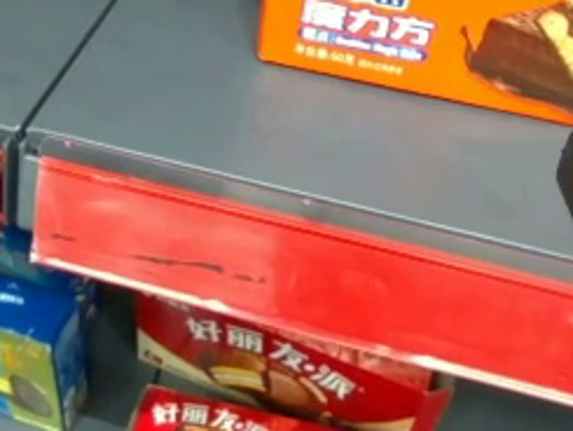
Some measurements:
**Question:** How far from the camera would you say the point at 36,188 is? (Unit: millimetres) Answer in a sentence.
**Answer:** In this image, the depth of the point at 36,188 is roughly 286 mm.

**Question:** How far from the camera would you say the point at 61,240 is? (Unit: millimetres) Answer in a sentence.
**Answer:** The distance between the lens and the point at 61,240 is 295 mm.

**Question:** Which one is closer to the lens, the point at 141,200 or the point at 115,429, in this image? Answer in a sentence.
**Answer:** Comparing the point at 141,200 and the point at 115,429, the smaller distance from the camera belongs to the point at 141,200.

**Question:** From the camera's viewpoint, is the point at 199,411 closer in than the point at 1,104?
**Answer:** no

**Question:** How far does the camera sit from the point at 59,181? (Unit: millimetres) Answer in a sentence.
**Answer:** The camera's distance to the point at 59,181 comes out to 282 mm.

**Question:** How far is the point at 36,188 away from the point at 199,411? (Unit: millimetres) Answer in a sentence.
**Answer:** From the point at 36,188 to the point at 199,411 it is 328 mm.

